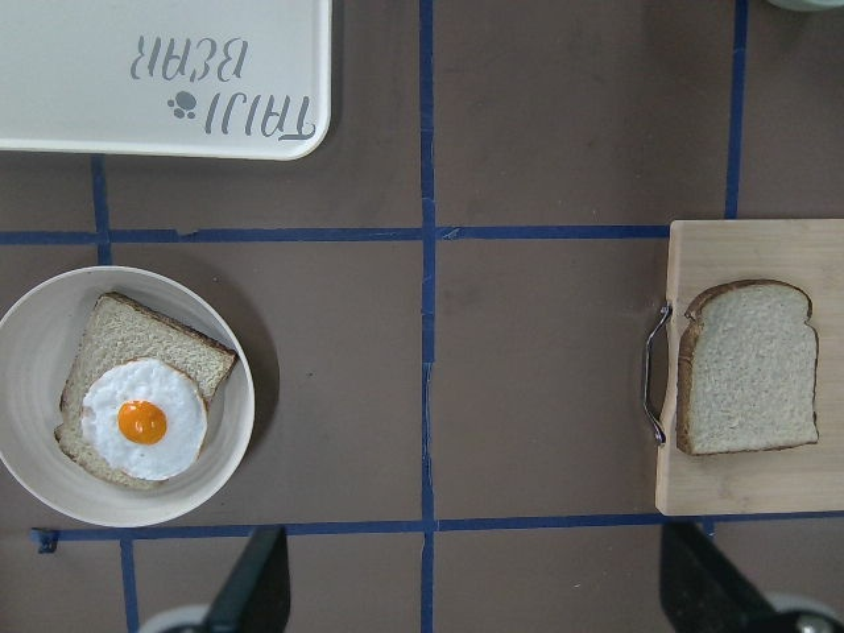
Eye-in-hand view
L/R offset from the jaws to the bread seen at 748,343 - 234 millimeters right.
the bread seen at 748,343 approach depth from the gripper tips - 307 millimeters.
